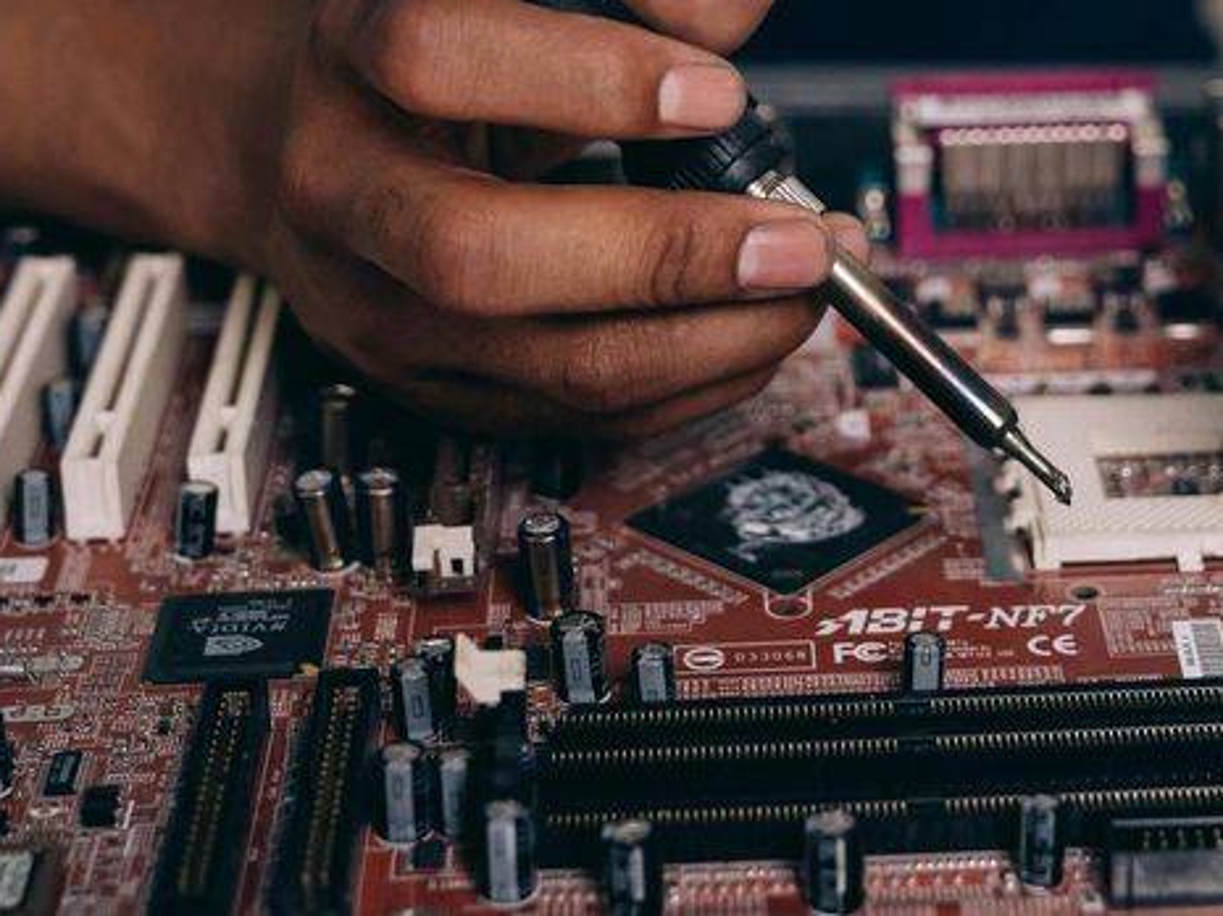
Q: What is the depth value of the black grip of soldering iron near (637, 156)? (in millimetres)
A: 569
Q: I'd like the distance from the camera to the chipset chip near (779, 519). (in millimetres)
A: 584
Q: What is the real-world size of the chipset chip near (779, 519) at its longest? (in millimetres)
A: 45
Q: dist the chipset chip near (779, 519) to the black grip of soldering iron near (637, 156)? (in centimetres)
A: 6.3
